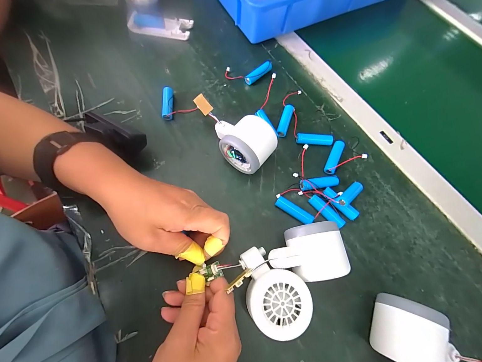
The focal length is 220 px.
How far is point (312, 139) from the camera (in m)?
0.31
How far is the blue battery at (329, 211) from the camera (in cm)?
28.3
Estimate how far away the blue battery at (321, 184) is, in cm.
29.6
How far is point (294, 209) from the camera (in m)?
0.28
